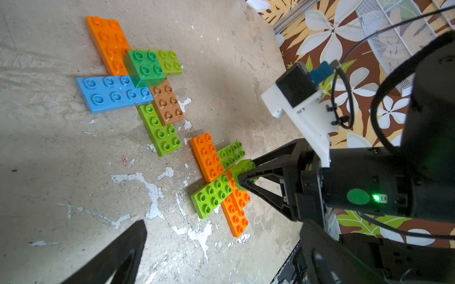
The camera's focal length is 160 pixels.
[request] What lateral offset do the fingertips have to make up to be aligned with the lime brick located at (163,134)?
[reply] left: 78 mm
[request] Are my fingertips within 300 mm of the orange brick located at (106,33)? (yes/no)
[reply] yes
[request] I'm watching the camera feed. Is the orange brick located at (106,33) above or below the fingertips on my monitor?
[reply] above
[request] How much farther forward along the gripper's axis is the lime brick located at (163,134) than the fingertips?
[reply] approx. 119 mm
